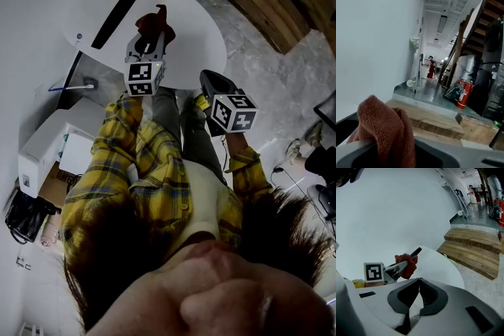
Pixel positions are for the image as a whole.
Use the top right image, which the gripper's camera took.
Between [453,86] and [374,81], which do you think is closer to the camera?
[374,81]

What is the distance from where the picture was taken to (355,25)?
35.8 cm

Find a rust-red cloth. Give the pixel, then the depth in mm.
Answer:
[384,125], 74 mm

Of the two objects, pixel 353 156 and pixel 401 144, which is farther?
pixel 401 144

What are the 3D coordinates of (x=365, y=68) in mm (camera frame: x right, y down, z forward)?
(-365, -114, 541)

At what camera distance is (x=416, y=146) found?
8.1 centimetres

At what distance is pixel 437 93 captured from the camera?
6.755 feet

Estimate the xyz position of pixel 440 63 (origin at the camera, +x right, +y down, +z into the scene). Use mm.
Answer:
(1302, -1285, 5798)

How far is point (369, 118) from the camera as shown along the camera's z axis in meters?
0.07

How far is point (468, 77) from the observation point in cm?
205.2

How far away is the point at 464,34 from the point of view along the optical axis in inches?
121.83

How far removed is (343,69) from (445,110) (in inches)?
50.05

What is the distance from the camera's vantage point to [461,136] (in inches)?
36.38

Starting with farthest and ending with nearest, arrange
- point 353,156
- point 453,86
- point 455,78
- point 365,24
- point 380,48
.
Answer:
point 455,78, point 453,86, point 380,48, point 365,24, point 353,156

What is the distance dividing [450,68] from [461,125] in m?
2.38

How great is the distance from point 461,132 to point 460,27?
319.5cm

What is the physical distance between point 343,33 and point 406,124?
1.593 feet

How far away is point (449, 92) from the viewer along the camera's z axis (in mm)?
1795
